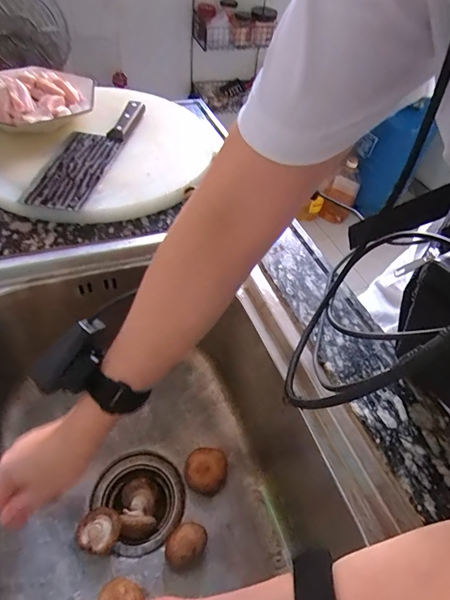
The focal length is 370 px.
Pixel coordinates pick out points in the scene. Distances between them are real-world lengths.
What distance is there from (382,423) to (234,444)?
0.222 m

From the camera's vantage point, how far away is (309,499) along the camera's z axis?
43.9 centimetres

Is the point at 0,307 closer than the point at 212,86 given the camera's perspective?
Yes

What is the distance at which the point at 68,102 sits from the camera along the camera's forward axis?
22.90 inches

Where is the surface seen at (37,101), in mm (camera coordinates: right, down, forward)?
(-279, -295, 545)

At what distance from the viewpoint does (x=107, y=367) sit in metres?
0.308

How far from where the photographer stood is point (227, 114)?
1.399 meters

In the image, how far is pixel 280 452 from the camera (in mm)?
480

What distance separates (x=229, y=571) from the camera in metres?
0.402

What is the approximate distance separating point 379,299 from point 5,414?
0.508 meters

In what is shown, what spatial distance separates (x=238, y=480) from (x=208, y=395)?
0.119m

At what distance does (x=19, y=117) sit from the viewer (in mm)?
543

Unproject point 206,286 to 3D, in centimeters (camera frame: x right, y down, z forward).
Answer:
(-1.4, -1.0, 28.7)

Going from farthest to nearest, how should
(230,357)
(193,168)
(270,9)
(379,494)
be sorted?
1. (270,9)
2. (193,168)
3. (230,357)
4. (379,494)

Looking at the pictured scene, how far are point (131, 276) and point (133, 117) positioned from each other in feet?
0.990

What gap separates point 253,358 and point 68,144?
408 millimetres

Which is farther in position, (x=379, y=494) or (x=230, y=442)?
(x=230, y=442)

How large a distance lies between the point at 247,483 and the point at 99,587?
0.631 feet

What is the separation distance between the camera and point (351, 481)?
318 mm

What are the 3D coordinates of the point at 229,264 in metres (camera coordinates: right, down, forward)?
(0.003, -0.027, 0.281)

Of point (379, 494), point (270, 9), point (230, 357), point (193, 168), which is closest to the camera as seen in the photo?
point (379, 494)

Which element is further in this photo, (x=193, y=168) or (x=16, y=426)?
(x=193, y=168)

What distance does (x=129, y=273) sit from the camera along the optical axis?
0.469 m
